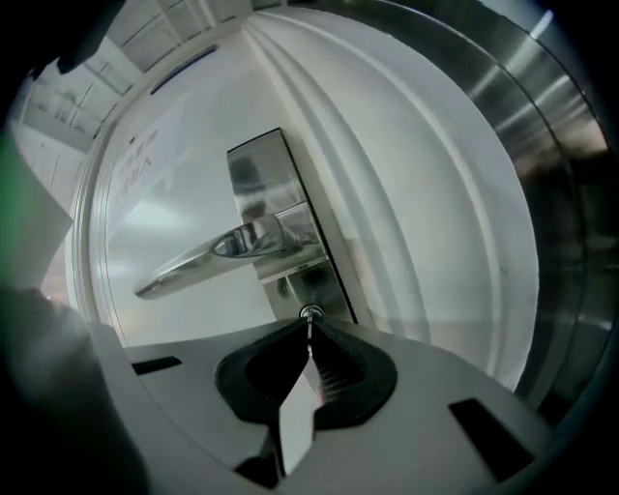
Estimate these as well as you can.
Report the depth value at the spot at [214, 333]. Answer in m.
About 0.136 metres
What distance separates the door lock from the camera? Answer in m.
About 0.119 metres
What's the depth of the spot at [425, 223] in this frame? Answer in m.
About 0.086 metres
